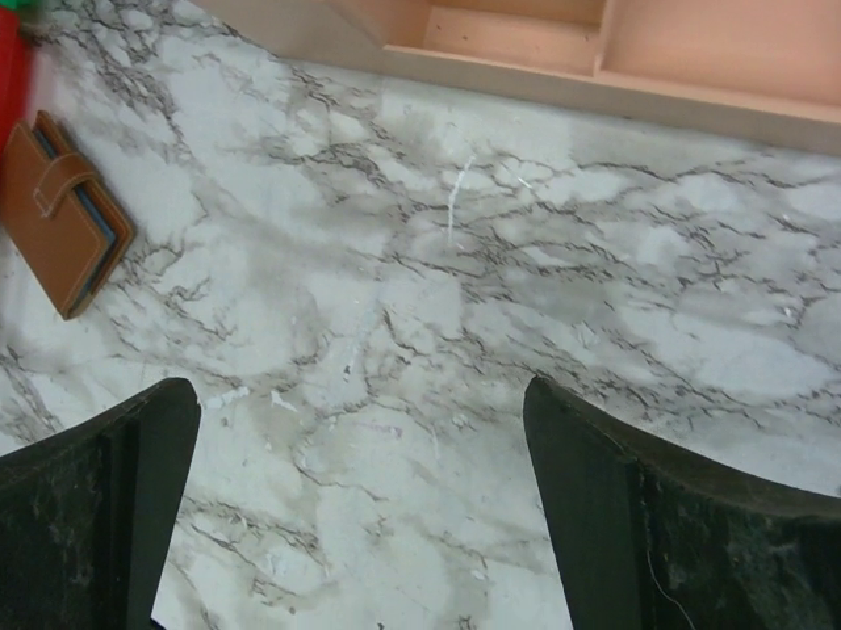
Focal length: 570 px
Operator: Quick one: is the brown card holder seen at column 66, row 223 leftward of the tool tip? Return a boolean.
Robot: True
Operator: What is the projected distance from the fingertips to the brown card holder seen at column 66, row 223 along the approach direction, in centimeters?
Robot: 17.3
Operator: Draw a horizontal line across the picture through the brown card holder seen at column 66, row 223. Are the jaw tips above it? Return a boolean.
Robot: False
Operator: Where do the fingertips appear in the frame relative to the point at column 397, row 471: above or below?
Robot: Above
